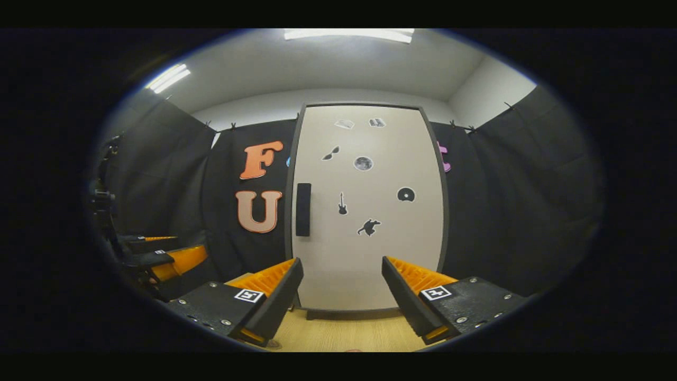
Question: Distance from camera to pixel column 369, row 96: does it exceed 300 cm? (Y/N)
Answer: N.

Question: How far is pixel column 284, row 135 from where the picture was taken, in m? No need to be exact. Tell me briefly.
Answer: Pixel column 284, row 135 lies at roughly 1.06 m from the camera.

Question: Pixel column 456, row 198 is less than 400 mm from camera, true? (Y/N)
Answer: N.

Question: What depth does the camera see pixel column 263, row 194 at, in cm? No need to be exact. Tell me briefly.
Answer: The z-distance from the camera to pixel column 263, row 194 is 101 cm.

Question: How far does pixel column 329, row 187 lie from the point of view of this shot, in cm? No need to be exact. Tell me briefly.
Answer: The depth of pixel column 329, row 187 is 38 cm.

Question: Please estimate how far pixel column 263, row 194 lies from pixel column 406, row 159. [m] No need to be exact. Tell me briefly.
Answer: Taking depth into account, pixel column 263, row 194 and pixel column 406, row 159 are 0.92 m apart.

